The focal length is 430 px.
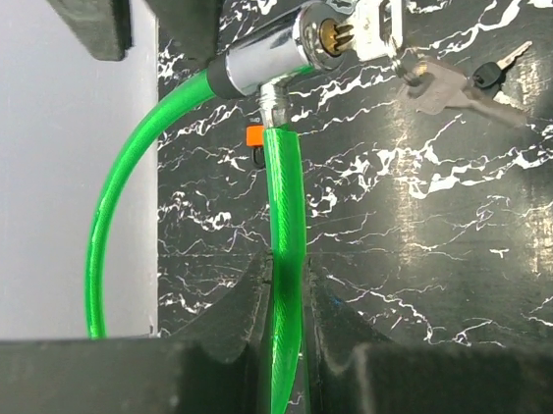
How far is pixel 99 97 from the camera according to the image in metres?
0.740

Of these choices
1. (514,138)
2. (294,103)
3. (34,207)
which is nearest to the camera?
(514,138)

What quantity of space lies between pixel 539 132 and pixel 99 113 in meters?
0.659

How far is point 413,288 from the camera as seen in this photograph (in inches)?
16.66

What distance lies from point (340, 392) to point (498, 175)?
38.5 cm

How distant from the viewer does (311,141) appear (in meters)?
0.529

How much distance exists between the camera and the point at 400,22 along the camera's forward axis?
0.123 m

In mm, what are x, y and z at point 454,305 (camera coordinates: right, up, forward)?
(168, -93, 392)

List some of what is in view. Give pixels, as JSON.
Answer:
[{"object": "green cable", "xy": [283, 199]}]

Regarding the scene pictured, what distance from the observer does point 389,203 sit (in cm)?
44.8

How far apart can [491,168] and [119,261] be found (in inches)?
23.58

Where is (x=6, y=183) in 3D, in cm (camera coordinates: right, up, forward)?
(-39.0, 3.3, 62.6)

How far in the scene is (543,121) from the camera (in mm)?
351

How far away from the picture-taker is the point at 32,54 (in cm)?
67.0

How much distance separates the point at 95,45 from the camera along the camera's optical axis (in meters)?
0.132

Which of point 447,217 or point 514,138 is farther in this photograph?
point 447,217

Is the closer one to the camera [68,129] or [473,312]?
[473,312]

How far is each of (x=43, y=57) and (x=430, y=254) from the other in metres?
0.649
